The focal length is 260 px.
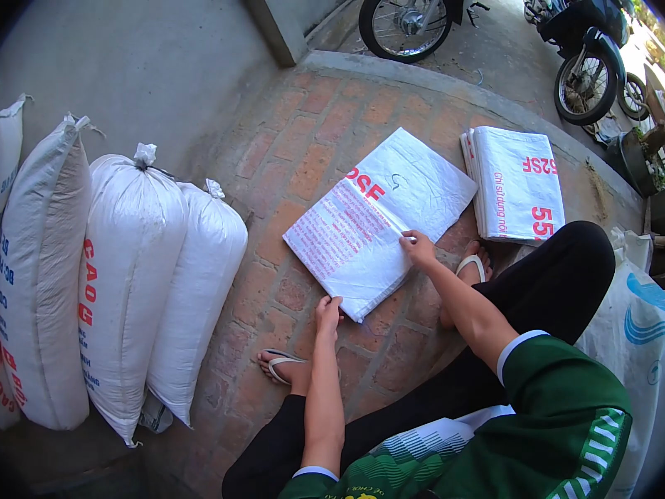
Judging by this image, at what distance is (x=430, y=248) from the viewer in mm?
587

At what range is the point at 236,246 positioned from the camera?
63.4 centimetres

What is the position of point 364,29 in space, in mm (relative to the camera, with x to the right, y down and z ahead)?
(142, -1027, 855)

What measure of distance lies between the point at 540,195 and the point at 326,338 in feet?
2.259

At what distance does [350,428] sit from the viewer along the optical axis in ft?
1.793

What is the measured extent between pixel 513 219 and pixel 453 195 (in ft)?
0.667

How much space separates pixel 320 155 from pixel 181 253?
53.7 centimetres

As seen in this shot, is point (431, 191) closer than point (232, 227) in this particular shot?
No

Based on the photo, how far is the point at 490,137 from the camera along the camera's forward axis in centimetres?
57.5

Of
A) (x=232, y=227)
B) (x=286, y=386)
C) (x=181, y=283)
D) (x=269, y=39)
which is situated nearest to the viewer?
(x=181, y=283)

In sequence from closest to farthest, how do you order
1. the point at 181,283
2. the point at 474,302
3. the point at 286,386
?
the point at 474,302
the point at 181,283
the point at 286,386

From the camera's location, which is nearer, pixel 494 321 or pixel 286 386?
pixel 494 321

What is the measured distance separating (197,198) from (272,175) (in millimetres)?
336

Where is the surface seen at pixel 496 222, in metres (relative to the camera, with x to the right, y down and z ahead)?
(0.409, -0.066, 0.543)

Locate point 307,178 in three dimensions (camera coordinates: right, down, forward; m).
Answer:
(-0.082, -0.229, 0.809)

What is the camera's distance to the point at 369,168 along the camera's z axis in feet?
2.473

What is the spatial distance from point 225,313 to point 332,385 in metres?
0.487

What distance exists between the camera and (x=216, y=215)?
57.6cm

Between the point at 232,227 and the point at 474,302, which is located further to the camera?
the point at 232,227

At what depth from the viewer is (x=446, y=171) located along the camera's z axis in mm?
701

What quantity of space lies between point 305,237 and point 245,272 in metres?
0.240

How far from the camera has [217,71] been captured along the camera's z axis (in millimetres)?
693

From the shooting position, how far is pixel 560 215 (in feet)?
1.609
